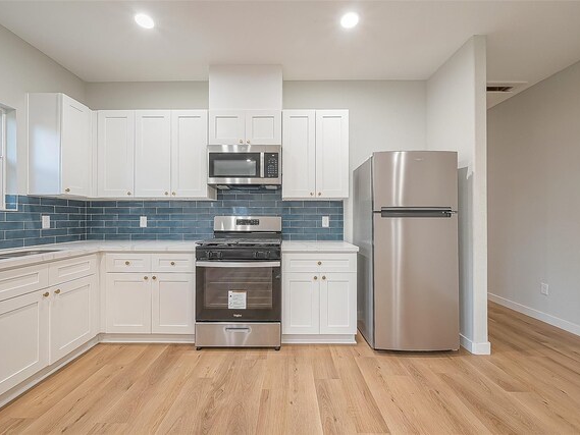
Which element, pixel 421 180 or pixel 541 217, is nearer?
pixel 421 180

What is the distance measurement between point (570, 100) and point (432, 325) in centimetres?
270

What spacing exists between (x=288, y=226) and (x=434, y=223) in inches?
57.2

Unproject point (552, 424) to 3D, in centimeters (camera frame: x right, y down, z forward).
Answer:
(145, 114, 177)

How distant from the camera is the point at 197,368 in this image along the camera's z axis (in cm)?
237

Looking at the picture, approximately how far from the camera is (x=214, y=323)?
2.70m

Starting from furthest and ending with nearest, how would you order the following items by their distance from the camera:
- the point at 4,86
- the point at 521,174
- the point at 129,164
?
the point at 521,174, the point at 129,164, the point at 4,86

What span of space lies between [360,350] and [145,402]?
1694 millimetres

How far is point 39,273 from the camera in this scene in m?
2.07

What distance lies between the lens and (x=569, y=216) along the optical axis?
3217 mm

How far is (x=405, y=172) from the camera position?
2583 mm

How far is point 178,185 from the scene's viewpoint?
3100 millimetres

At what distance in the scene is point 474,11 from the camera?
236cm

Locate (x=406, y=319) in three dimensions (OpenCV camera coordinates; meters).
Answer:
(0.96, 0.84, 2.61)

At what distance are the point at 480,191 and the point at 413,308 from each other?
44.5 inches

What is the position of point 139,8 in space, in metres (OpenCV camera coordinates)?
(-1.10, -1.52, 2.27)

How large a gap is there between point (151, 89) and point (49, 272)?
88.2 inches

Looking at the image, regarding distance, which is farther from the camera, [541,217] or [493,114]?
[493,114]

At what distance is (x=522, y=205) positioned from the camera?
3.79m

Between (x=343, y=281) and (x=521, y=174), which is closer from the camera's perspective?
(x=343, y=281)

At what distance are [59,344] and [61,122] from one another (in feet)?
5.95

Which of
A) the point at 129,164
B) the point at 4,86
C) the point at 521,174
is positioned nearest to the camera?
the point at 4,86

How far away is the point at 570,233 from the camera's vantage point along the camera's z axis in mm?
3204
